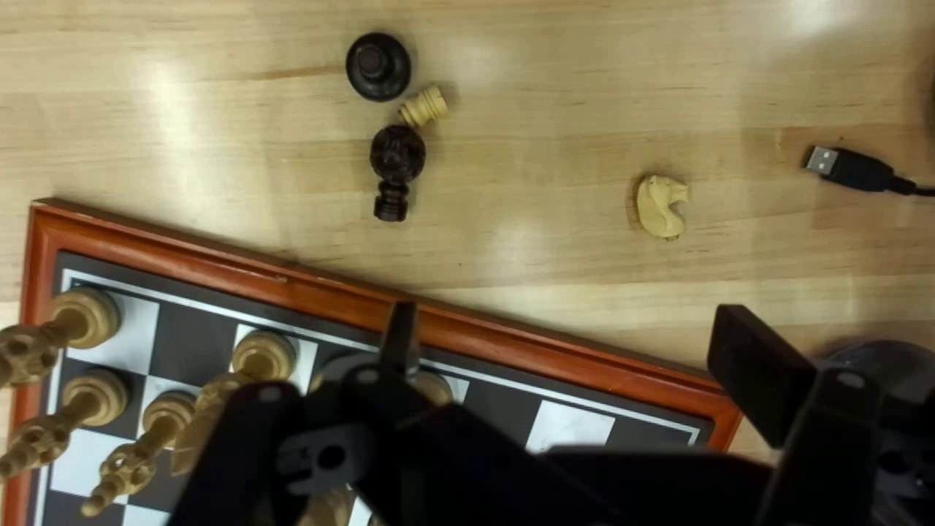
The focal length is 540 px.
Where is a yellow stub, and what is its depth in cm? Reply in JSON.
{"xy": [424, 107], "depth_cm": 24.9}
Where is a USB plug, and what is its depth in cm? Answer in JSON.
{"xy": [851, 168], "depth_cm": 26.5}
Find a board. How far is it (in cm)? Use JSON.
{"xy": [146, 253], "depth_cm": 26.0}
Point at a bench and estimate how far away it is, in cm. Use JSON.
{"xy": [554, 87], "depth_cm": 26.0}
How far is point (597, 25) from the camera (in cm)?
25.4
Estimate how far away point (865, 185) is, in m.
0.27
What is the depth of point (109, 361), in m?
0.27
